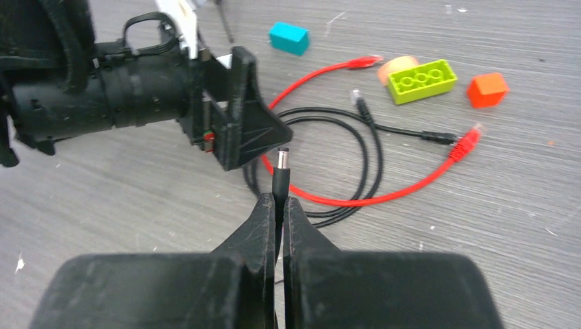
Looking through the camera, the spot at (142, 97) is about 218 millimetres away.
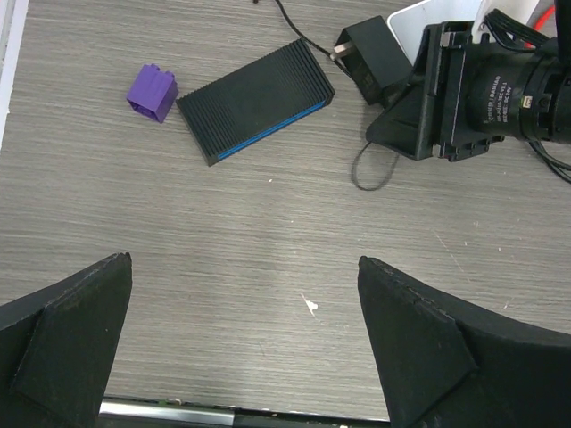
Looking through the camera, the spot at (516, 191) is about 410 millimetres away.
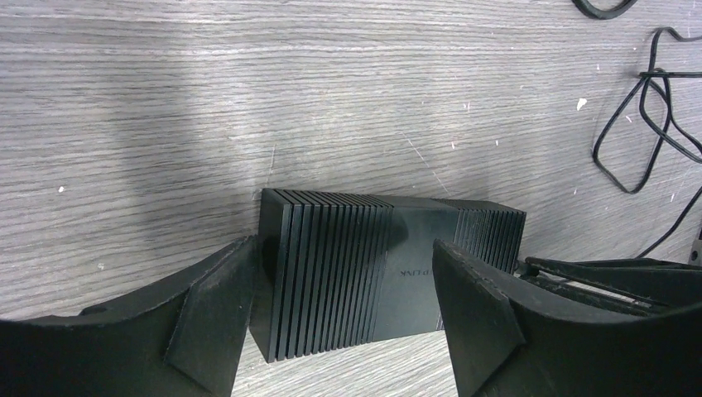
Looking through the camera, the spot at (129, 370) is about 63 millimetres away.
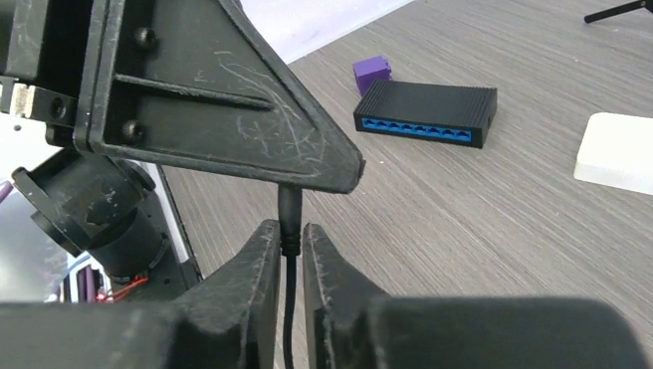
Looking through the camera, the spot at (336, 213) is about 427 millimetres away.
